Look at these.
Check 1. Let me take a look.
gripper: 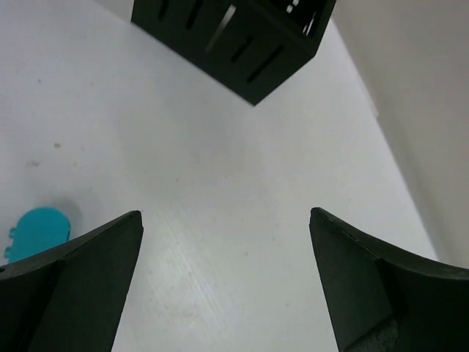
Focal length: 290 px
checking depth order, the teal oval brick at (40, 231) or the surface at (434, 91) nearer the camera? The teal oval brick at (40, 231)
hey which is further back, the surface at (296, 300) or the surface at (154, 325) The surface at (296, 300)
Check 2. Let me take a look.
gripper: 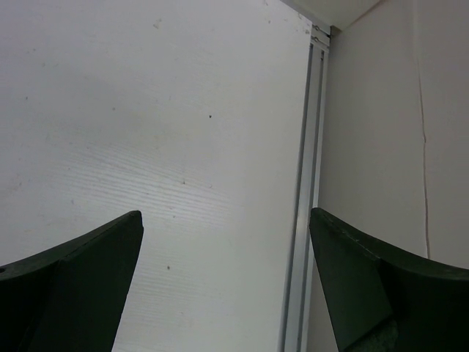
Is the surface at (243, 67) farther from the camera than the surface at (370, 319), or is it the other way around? The surface at (243, 67)
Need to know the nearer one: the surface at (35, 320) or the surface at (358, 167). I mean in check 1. The surface at (35, 320)
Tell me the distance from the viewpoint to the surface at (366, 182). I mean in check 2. Approx. 17.7 inches
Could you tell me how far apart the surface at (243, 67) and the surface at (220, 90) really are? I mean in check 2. Approx. 2.5 inches
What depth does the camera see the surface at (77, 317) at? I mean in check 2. Approx. 3.5 inches
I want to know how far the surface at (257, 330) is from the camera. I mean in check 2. Approx. 15.0 inches
